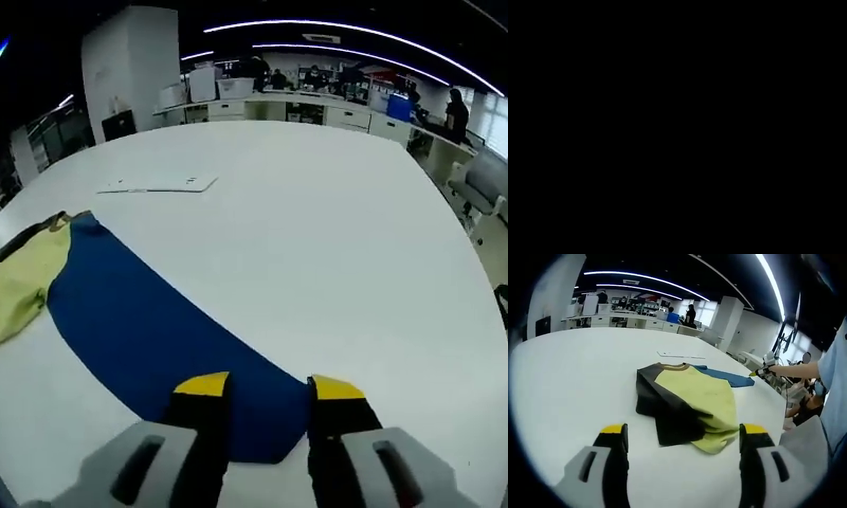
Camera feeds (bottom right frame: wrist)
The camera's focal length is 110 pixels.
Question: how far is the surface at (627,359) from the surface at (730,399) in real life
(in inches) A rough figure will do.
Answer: About 15 in

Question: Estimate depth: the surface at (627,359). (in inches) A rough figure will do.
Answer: About 15 in

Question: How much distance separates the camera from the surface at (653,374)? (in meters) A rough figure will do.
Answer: About 0.34 m

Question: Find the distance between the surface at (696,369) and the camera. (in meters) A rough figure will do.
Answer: About 0.46 m

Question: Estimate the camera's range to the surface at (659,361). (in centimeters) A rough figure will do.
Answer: About 44 cm

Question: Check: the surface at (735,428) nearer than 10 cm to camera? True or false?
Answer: False

